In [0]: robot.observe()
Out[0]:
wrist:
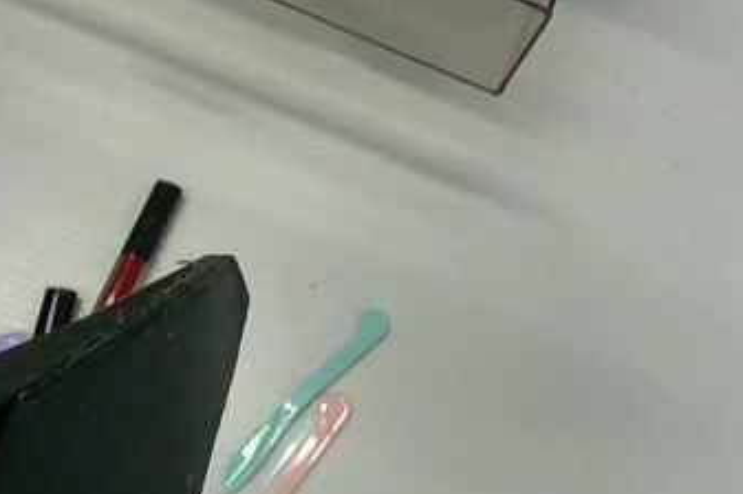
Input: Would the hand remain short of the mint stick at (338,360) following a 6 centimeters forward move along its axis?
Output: yep
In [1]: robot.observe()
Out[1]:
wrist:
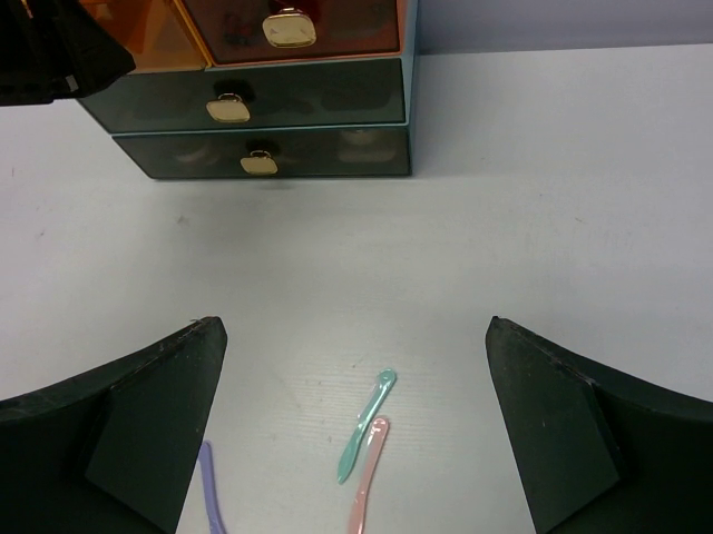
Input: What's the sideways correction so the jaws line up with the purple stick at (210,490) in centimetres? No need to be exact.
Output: left: 13 centimeters
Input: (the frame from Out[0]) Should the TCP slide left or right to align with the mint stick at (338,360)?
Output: left
